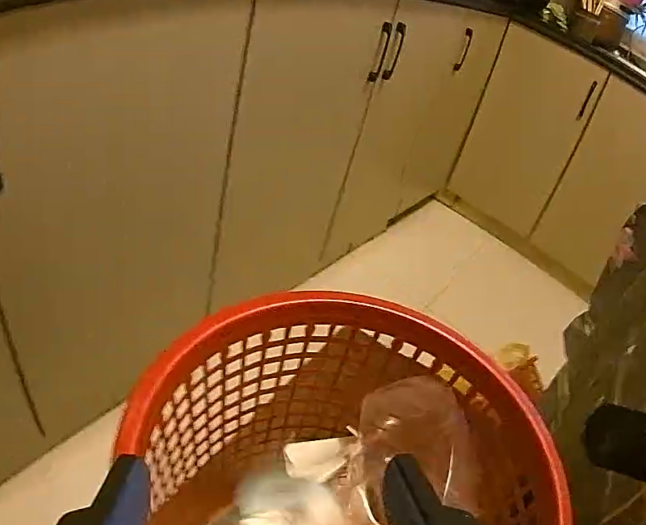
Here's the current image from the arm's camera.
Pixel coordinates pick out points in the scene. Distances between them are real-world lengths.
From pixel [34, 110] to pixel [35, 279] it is 8.8 in.
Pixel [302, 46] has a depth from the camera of 28.5 in.
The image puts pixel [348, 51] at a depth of 32.7 in.
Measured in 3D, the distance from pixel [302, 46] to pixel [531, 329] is 42.4 in.
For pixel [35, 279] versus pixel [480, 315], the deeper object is pixel [480, 315].
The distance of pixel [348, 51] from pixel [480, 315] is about 33.9 in.
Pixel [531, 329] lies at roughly 55.1 in from the camera.
